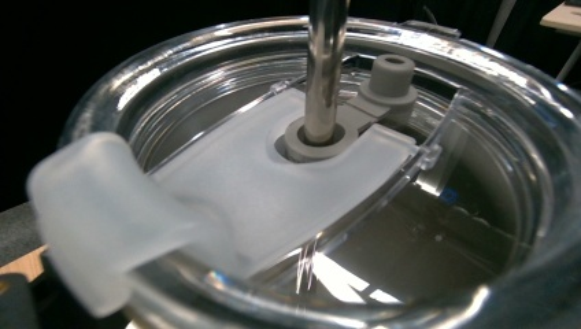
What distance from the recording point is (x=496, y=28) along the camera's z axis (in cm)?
135.0

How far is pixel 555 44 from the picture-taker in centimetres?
128.0

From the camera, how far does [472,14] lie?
138.6 centimetres

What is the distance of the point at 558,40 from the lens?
4.165 feet
